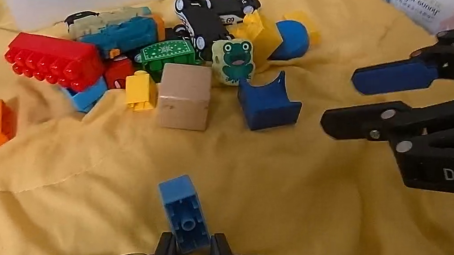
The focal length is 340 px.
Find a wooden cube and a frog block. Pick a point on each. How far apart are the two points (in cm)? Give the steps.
Wooden cube: at (184, 102), depth ≈ 17.8 cm
Frog block: at (233, 61), depth ≈ 20.3 cm
Difference across the image ≈ 4.4 cm
Depth difference = 20.3 - 17.8 = 2.5 cm
Total distance = √(difference across the image² + depth difference²) = √(4.4² + 2.5²) = 5.1 cm
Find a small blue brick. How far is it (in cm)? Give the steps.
Location: (184, 216)
Edges: (173, 178), (196, 250)
Size in the image = √((196 - 173)² + (250 - 178)²) = 76 px
Real size ≈ 3.4 cm
Distance from the camera = focal length × real size / size in the image = 340 × 3.4 / 76 = 15.2 cm
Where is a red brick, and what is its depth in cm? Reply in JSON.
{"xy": [54, 61], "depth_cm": 17.5}
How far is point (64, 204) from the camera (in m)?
0.167
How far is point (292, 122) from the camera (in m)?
0.196
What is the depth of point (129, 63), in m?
0.205
